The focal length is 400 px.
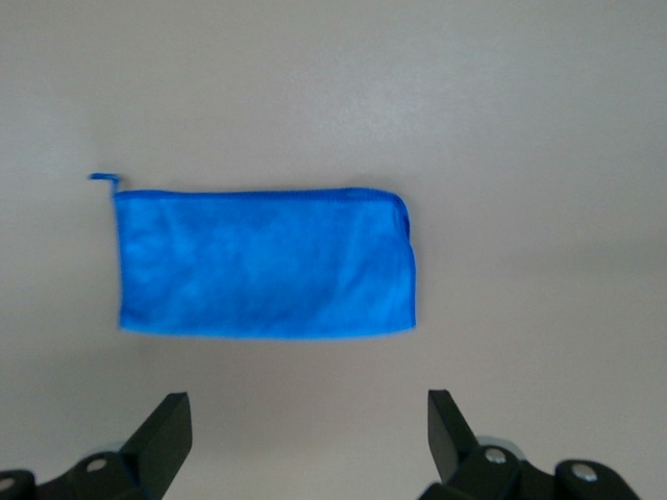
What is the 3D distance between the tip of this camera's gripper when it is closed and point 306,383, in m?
0.29

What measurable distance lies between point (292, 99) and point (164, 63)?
0.12 metres

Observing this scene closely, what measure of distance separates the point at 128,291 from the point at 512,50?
43.5 cm

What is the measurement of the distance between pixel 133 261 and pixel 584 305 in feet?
1.52

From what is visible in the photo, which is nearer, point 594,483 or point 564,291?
point 594,483

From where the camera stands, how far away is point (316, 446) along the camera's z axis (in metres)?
0.46

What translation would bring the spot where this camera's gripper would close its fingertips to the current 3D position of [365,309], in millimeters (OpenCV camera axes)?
(41, 0, 251)

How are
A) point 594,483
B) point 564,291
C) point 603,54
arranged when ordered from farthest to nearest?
point 564,291
point 603,54
point 594,483

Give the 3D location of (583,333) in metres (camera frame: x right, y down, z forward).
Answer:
(0.260, 0.087, 0.422)

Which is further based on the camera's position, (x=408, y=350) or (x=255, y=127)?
(x=408, y=350)

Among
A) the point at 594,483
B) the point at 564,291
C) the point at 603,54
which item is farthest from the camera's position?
the point at 564,291

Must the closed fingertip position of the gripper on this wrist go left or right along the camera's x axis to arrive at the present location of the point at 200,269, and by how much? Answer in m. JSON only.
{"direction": "left", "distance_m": 0.126}

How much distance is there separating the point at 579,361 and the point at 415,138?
297 millimetres

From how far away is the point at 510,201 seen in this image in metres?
0.39

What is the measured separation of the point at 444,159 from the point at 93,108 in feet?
1.09

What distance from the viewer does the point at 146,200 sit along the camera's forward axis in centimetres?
39.1

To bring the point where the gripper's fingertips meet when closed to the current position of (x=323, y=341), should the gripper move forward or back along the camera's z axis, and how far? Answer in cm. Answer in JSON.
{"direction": "forward", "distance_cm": 26.3}

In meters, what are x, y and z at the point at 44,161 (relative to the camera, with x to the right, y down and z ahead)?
(-0.281, -0.086, 0.384)

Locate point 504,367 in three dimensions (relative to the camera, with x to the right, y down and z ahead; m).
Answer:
(0.181, 0.124, 0.431)

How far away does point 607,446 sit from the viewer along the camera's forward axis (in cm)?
45.2

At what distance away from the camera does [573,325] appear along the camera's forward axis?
0.42m

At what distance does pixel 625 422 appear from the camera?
445 millimetres

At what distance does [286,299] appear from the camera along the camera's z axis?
1.357 ft

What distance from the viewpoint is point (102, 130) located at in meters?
0.38

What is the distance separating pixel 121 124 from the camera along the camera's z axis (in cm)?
37.5

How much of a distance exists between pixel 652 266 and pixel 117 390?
0.58 meters
